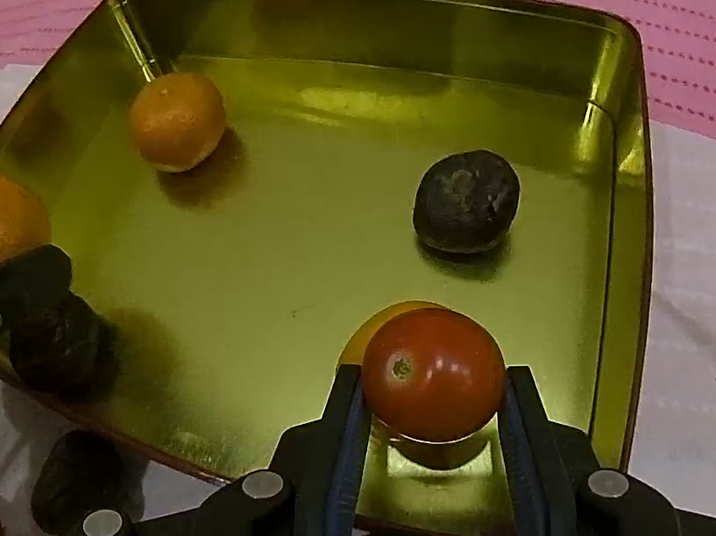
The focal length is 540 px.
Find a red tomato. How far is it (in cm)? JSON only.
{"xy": [434, 375], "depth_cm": 10.2}
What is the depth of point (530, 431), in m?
0.093
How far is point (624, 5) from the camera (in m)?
0.254
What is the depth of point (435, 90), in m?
0.225
